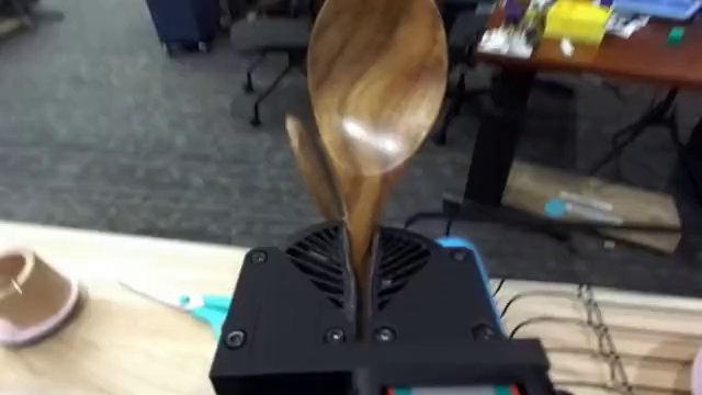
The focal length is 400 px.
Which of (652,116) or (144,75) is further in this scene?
(144,75)

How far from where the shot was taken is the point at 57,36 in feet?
10.841

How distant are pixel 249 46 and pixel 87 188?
106.1 cm

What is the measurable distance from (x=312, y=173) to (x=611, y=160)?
232.4cm

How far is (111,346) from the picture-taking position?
38.5 cm

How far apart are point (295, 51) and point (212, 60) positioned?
1128 mm

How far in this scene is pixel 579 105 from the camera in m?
2.594

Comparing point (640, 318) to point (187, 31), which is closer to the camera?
point (640, 318)

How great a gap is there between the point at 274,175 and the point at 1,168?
135.4 cm

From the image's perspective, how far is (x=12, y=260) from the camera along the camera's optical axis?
37.5 centimetres

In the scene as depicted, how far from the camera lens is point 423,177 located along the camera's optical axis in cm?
200.9

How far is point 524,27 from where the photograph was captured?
1.210 metres

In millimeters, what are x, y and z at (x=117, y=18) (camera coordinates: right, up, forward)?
(-2180, 1595, 3670)

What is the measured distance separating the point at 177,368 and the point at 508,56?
120.3cm

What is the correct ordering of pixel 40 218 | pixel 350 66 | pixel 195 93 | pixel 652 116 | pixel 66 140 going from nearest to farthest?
pixel 350 66 → pixel 40 218 → pixel 652 116 → pixel 66 140 → pixel 195 93

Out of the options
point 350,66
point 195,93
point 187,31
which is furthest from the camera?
point 187,31

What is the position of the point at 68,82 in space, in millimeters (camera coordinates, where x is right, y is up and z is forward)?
(-1934, 735, 2696)

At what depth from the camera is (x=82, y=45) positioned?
10.403 ft

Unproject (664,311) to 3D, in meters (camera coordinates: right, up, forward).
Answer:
(0.323, -0.125, 0.419)

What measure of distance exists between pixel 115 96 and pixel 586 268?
2.787 metres

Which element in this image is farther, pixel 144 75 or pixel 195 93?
pixel 144 75

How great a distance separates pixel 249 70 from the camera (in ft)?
9.050

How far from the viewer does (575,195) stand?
1743 millimetres
